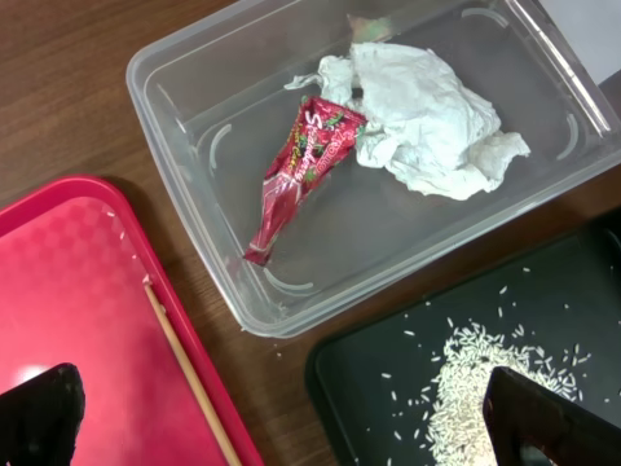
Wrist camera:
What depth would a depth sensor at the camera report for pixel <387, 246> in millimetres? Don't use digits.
Three hundred twenty-seven millimetres
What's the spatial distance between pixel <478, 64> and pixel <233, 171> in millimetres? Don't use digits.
Two hundred twenty millimetres
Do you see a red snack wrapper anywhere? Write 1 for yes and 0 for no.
1
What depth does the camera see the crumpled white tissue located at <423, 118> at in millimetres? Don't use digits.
Two hundred eighty-one millimetres
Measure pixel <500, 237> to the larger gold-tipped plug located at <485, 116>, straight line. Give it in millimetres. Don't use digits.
Not in the image
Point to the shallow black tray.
<611, 285>
